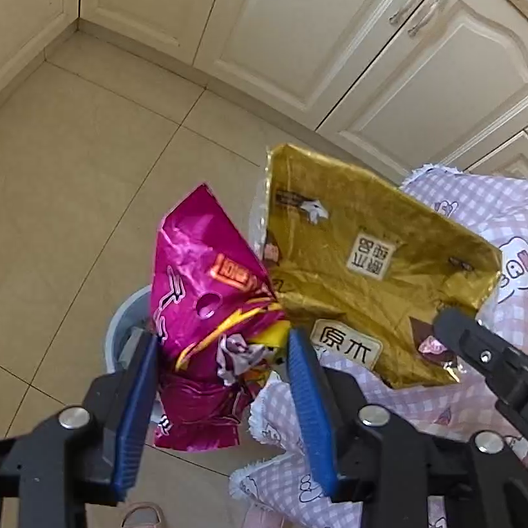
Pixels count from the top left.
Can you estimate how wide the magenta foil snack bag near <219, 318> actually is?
4.0 centimetres, roughly.
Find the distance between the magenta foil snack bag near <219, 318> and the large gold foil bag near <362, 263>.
That's roughly 10.3 centimetres.
